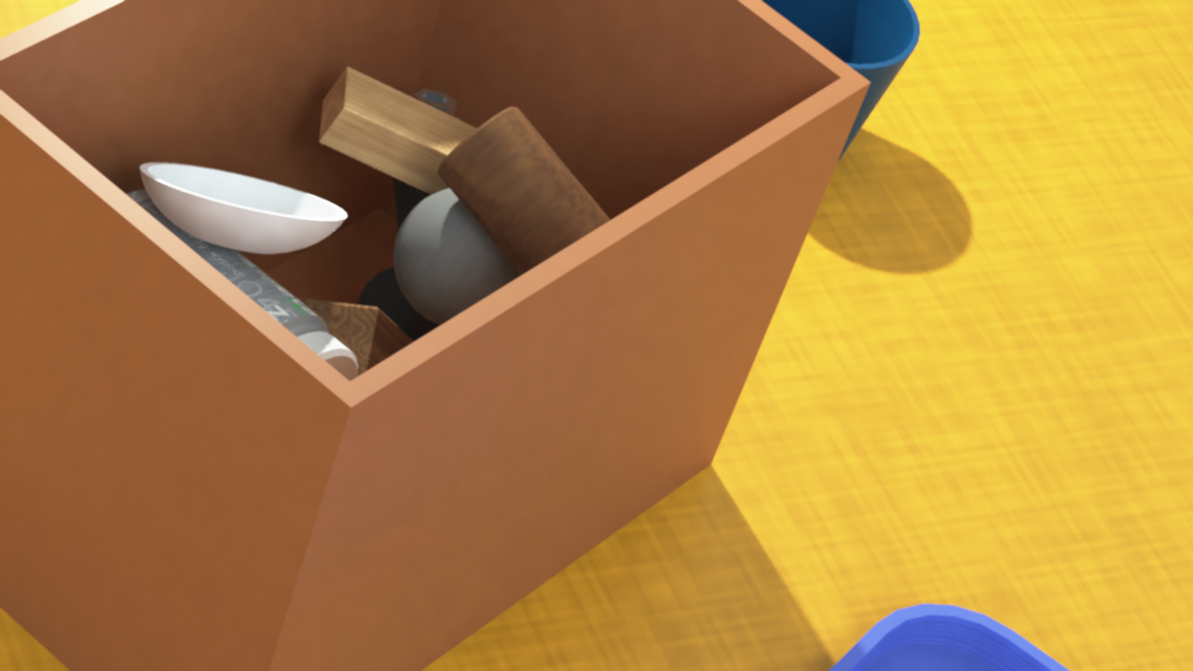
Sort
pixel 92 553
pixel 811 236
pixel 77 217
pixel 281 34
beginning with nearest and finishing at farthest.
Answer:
1. pixel 77 217
2. pixel 92 553
3. pixel 281 34
4. pixel 811 236

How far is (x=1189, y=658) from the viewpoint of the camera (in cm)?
153.1

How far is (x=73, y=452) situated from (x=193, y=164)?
17.0 cm

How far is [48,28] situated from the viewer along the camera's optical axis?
4.219 ft

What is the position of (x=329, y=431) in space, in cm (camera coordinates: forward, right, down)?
(120.4, -9.0, 3.2)

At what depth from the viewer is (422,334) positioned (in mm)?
1460

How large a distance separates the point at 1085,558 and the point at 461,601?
1.014ft

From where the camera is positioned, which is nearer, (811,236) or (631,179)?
(631,179)

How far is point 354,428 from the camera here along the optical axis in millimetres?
1205

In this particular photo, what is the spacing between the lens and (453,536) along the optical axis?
52.95 inches

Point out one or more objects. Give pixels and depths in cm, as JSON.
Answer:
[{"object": "cylinder", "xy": [520, 190], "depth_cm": 136.9}, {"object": "ball", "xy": [446, 259], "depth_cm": 139.6}]

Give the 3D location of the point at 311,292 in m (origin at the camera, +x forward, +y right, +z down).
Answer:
(1.544, -0.122, -0.019)

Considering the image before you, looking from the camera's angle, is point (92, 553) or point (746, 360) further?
point (746, 360)

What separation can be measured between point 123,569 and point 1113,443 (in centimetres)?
50.7

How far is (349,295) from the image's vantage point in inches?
60.96

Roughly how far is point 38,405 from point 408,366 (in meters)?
0.169

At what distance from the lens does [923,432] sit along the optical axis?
5.209 ft

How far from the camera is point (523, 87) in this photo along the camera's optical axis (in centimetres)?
150.3
